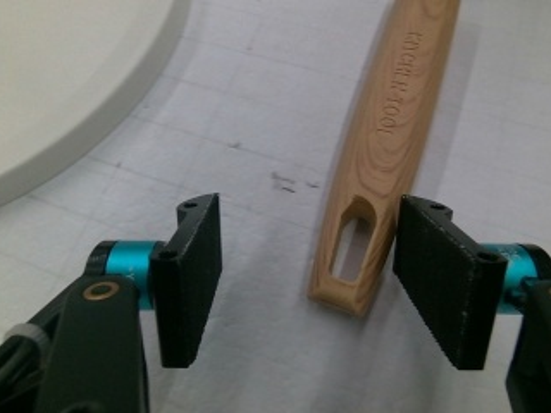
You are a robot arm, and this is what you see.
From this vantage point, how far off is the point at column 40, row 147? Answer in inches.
4.7 inches
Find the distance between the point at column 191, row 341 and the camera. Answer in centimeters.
7.0 centimeters
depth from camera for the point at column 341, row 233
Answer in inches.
4.3 inches
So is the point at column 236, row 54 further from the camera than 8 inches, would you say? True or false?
false
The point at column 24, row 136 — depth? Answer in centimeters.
12.1 centimeters
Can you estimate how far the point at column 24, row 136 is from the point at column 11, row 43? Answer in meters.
0.043 meters
